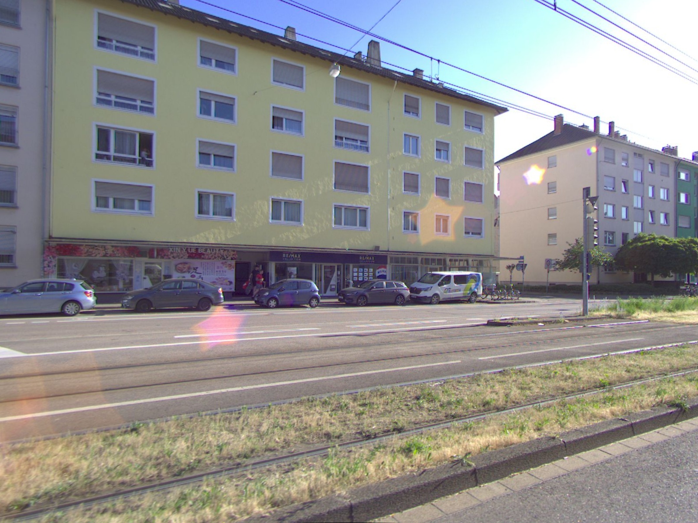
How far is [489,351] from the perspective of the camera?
808 centimetres

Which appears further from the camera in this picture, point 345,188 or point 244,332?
point 345,188

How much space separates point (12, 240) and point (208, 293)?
959 cm

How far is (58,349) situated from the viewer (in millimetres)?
8623

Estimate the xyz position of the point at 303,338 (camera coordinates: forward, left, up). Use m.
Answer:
(9.59, 1.01, -1.65)

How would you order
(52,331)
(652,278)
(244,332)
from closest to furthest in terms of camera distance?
(244,332) < (52,331) < (652,278)

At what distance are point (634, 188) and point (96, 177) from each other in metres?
52.4

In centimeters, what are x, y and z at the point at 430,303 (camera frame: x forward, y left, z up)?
(2490, -475, -235)

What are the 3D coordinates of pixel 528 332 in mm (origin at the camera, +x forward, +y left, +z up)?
(10667, -4485, -1697)

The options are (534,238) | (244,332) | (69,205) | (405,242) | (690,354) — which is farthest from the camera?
(534,238)

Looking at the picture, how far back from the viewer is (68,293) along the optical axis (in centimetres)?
1738

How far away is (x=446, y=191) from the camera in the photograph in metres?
34.1

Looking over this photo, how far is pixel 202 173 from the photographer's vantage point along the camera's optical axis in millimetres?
24720

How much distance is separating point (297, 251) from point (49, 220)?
42.9 feet

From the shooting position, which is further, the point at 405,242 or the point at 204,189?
the point at 405,242

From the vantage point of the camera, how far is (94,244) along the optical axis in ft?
72.6

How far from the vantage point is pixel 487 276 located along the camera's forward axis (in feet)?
119

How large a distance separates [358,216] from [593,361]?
2388cm

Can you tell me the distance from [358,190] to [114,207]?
1504cm

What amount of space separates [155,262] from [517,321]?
19120 mm

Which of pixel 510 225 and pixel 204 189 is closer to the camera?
pixel 204 189

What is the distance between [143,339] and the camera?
32.6 ft

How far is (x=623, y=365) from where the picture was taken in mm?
6881
